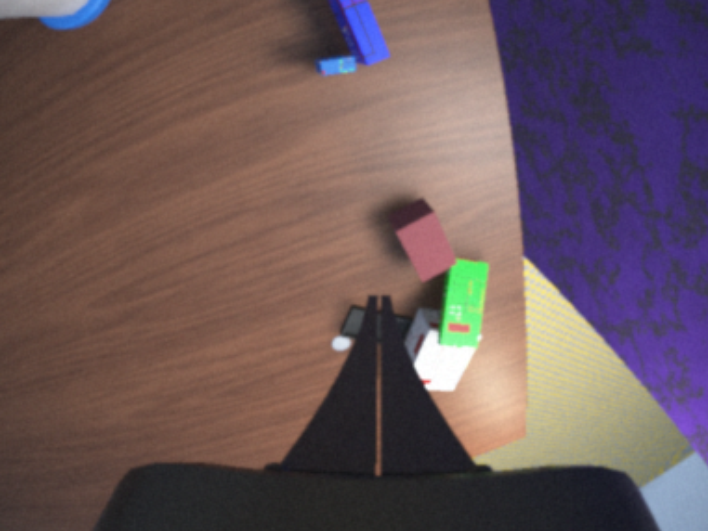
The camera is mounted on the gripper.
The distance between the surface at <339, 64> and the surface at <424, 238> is 200 millimetres.
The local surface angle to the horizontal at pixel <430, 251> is 0 deg.
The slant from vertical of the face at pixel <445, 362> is 90 deg.
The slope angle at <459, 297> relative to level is 31 deg.
